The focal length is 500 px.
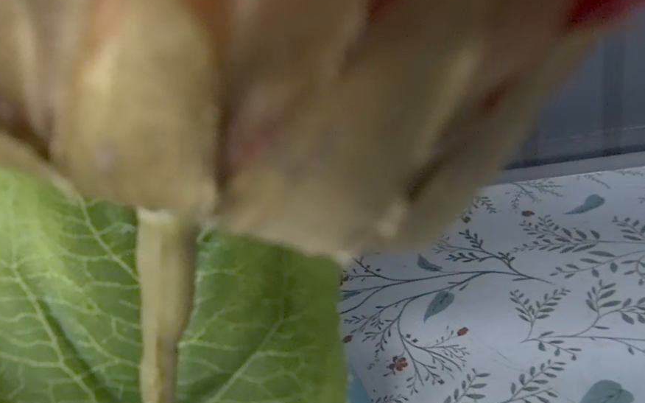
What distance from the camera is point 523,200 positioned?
50.5cm

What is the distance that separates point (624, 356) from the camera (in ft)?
1.23

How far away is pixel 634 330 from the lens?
38.7 cm

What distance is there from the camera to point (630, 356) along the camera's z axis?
373 millimetres

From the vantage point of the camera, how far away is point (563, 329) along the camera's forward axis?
39.9cm

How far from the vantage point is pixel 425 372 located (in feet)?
1.30

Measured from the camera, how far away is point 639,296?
40.5cm
